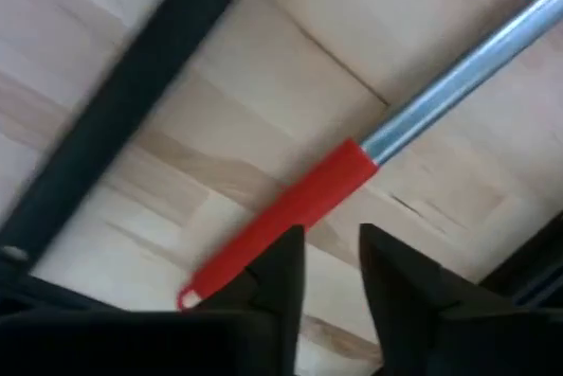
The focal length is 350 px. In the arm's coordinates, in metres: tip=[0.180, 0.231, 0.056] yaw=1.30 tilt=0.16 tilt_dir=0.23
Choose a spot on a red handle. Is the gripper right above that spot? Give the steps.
Red handle: pixel (345, 169)
Spot straight below the gripper: (320, 160)
Error right in the image ≈ 0.011 m
Error up in the image ≈ -0.003 m
Image right, in the arm's axes = (cos(yaw), sin(yaw)) = (cos(1.30), sin(1.30)) = (0.267, 0.964)
Image up, in the arm's axes = (-sin(yaw), cos(yaw)) = (-0.964, 0.267)
Move = error right × image right + error up × image up = 0.011 × (0.267, 0.964) + (-0.003) × (-0.964, 0.267) = (0.006, 0.010) m
New position = tip + move = (0.180, 0.231) + (0.006, 0.010) = (0.186, 0.241) m
Length of the move = √(0.006² + 0.010²) = 0.012 m
Lined up (within 0.02 m)? 0.012 < 0.02, so yes
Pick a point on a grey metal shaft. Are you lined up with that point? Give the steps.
Grey metal shaft: pixel (420, 107)
Spot straight below the gripper: (320, 160)
Error right in the image ≈ 0.044 m
Error up in the image ≈ 0.025 m
Image right, in the arm's axes = (cos(yaw), sin(yaw)) = (cos(1.30), sin(1.30)) = (0.267, 0.964)
Image up, in the arm's axes = (-sin(yaw), cos(yaw)) = (-0.964, 0.267)
Move = error right × image right + error up × image up = 0.044 × (0.267, 0.964) + 0.025 × (-0.964, 0.267) = (-0.012, 0.049) m
New position = tip + move = (0.180, 0.231) + (-0.012, 0.049) = (0.168, 0.280) m
Length of the move = √((-0.012)² + 0.049²) = 0.050 m
Lined up (within 0.02 m)? 0.050 ≥ 0.02, so no
